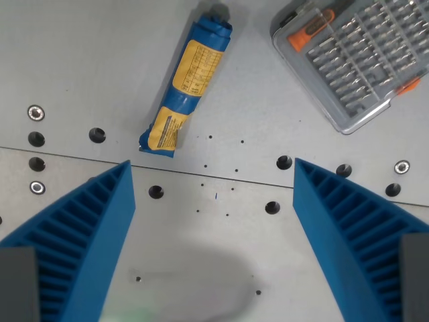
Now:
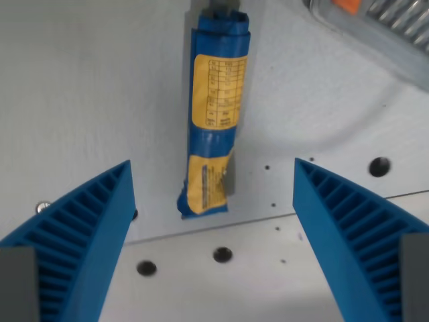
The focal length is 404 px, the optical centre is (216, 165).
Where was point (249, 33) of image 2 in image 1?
[229, 38]
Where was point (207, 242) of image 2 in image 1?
[148, 178]
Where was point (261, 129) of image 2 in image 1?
[216, 107]
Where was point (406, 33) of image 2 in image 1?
[326, 76]
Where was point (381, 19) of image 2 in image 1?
[314, 61]
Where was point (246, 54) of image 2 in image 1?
[223, 50]
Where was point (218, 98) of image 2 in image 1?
[195, 72]
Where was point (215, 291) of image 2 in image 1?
[141, 219]
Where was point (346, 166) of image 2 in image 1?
[263, 154]
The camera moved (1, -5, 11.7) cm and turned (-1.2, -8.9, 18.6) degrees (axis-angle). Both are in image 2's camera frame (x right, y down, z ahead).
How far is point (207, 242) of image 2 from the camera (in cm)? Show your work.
Same point in image 1: (148, 178)
Lens distortion: small
Without the rotation = (148, 178) rotated by (1.2, 8.9, -18.6) degrees = (217, 180)
Parallax in y = 180 - 242 = -62 px
Pixels from centre = 180 - 165 = 15 px
Depth = (focal length * move down - pixels from centre * move ahead) / parallax = (404 * (-5) - 15 * 11.7) / (-62) = (-2020 - 175.5) / (-62) = -2195.5 / (-62) = 35.4 cm
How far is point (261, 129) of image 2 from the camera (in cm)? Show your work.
Same point in image 1: (216, 107)
Lens distortion: small
Without the rotation = (216, 107) rotated by (1.2, 8.9, -18.6) degrees = (258, 91)
Parallax in y = 91 - 129 = -38 px
Pixels from centre = 91 - 165 = -74 px
Depth = (focal length * move down - pixels from centre * move ahead) / parallax = (404 * (-5) - (-74) * 11.7) / (-38) = (-2020 - (-865.8)) / (-38) = -1154.2 / (-38) = 30.4 cm
